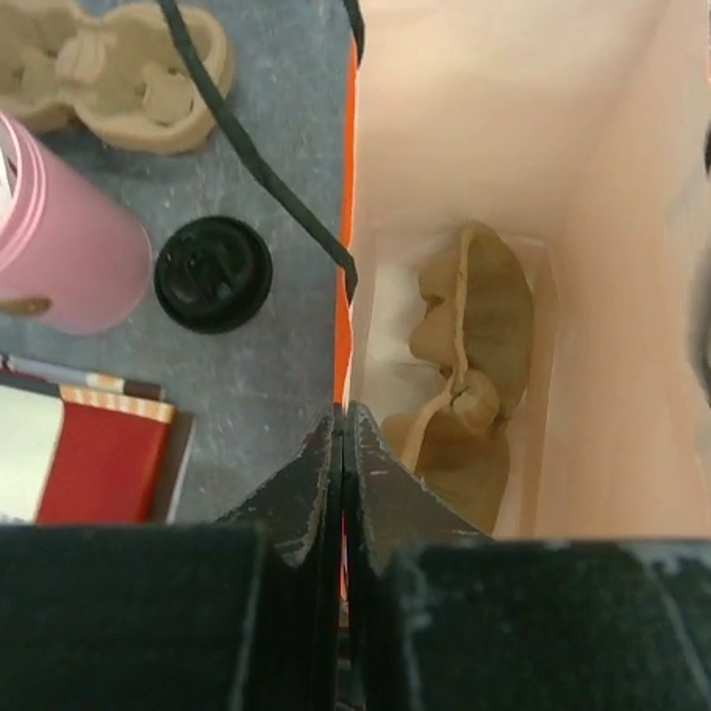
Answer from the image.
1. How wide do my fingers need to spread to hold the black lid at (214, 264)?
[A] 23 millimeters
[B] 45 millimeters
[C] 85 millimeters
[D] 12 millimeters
[C] 85 millimeters
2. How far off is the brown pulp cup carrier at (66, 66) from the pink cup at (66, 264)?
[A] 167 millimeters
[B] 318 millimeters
[A] 167 millimeters
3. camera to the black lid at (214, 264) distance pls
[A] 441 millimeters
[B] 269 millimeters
[A] 441 millimeters
